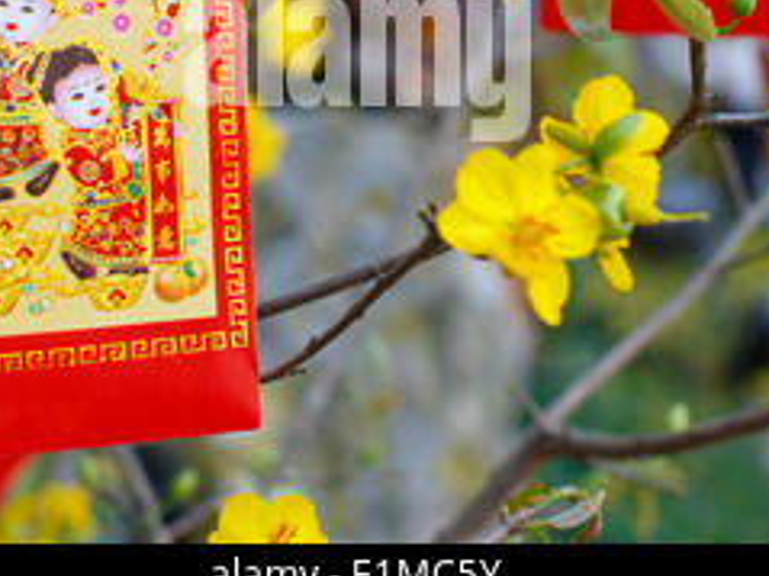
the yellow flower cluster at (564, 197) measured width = 4.7cm
